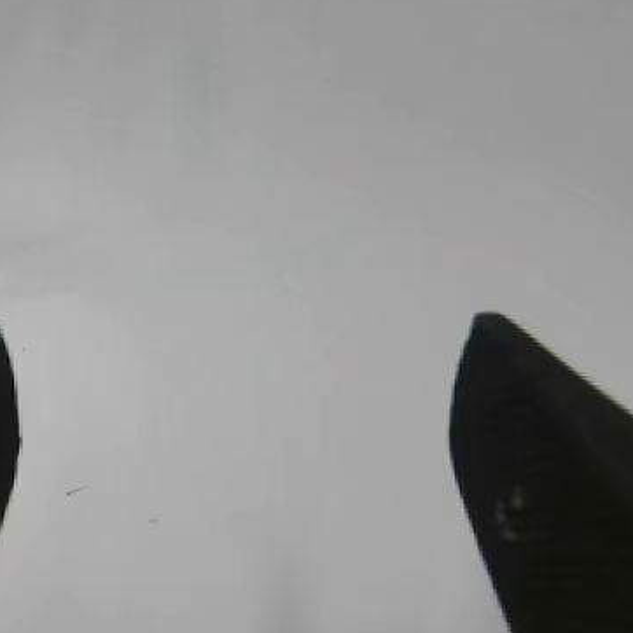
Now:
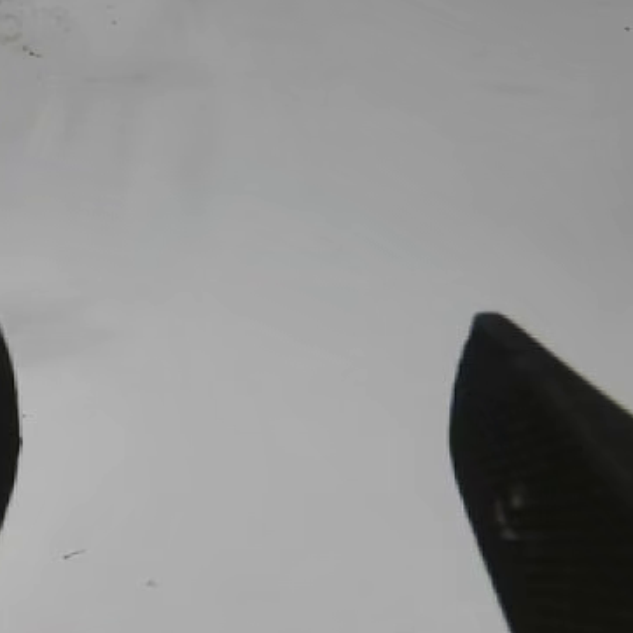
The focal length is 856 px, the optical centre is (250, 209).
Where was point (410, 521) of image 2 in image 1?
[414, 466]
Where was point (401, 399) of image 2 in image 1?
[411, 338]
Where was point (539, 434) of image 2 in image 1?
on the gripper
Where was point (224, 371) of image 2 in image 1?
[229, 307]
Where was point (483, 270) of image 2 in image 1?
[505, 198]
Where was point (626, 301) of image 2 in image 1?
out of view
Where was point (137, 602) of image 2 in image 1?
[139, 542]
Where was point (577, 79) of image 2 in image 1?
out of view
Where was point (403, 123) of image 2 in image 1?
[428, 29]
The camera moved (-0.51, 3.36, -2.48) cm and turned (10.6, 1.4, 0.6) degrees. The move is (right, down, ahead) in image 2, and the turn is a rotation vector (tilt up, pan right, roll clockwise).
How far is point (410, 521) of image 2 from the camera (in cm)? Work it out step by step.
In image 1: (414, 466)
Lens distortion: small
With the camera's turn undone = (414, 466) rotated by (-10.6, -1.4, -0.6) degrees = (408, 648)
Disparity in y = 648 − 521 = 127 px
Pixels from centre = 648 − 209 = 439 px
Depth = (focal length × move down − pixels from centre × move ahead) / disparity = (856 × 3.36 − 439 × (-2.48)) / 127 = (2876.16 − (-1088.72)) / 127 = 3964.88 / 127 = 31.2 cm
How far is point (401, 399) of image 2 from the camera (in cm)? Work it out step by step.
In image 1: (411, 338)
Lens distortion: small
With the camera's turn undone = (411, 338) rotated by (-10.6, -1.4, -0.6) degrees = (399, 504)
Disparity in y = 504 − 399 = 105 px
Pixels from centre = 504 − 209 = 295 px
Depth = (focal length × move down − pixels from centre × move ahead) / disparity = (856 × 3.36 − 295 × (-2.48)) / 105 = (2876.16 − (-731.6)) / 105 = 3607.76 / 105 = 34.4 cm
